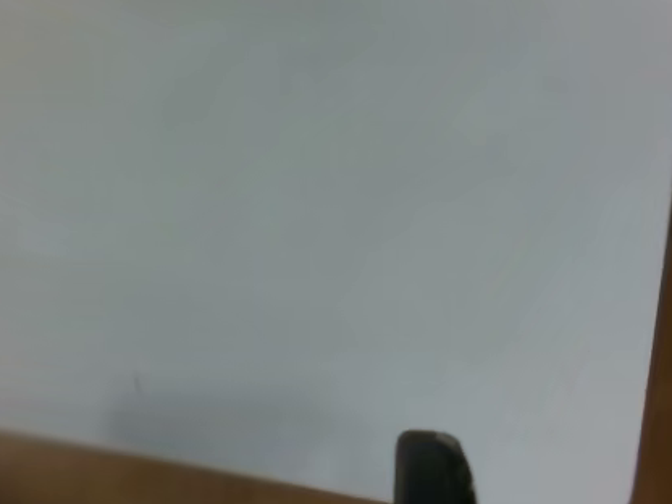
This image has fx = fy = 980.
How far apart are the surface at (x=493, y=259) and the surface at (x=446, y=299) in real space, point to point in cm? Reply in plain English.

Around 3 centimetres.

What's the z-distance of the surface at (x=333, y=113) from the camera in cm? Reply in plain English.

Somewhere near 47 centimetres.

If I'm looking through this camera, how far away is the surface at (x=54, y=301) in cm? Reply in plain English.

It's about 43 centimetres away.

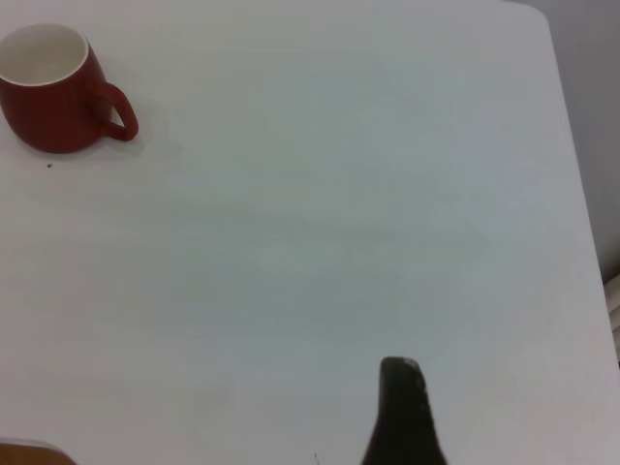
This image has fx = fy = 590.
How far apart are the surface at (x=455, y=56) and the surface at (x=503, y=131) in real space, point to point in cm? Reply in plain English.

Around 11 centimetres.

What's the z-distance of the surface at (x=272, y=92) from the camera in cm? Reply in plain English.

Somewhere near 60 centimetres.

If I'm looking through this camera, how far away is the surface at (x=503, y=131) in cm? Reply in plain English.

It's about 60 centimetres away.

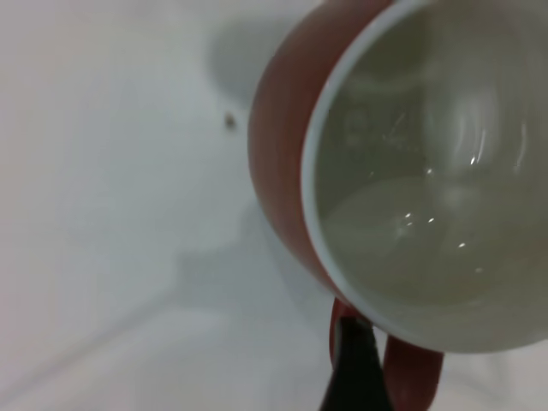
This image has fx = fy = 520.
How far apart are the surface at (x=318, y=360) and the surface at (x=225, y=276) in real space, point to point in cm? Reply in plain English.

Around 5 centimetres.

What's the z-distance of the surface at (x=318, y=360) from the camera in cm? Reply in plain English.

Somewhere near 19 centimetres.

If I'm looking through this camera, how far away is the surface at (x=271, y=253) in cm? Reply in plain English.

It's about 18 centimetres away.

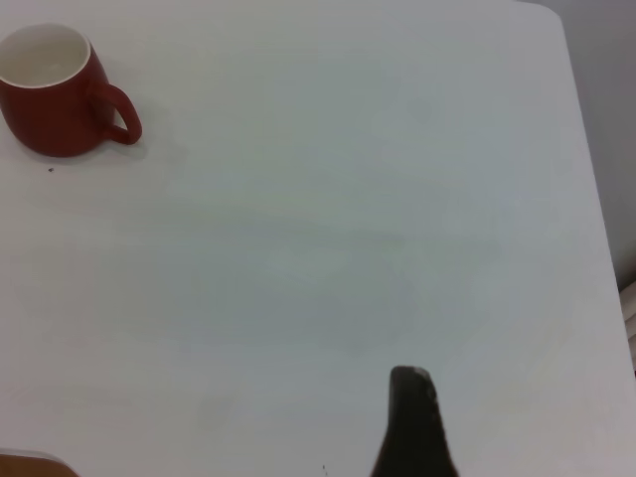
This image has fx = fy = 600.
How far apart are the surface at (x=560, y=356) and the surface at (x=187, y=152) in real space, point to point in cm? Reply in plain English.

Around 36 centimetres.

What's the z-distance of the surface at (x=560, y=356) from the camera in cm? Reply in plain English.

Somewhere near 49 centimetres.

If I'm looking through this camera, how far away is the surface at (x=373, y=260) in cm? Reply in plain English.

It's about 52 centimetres away.

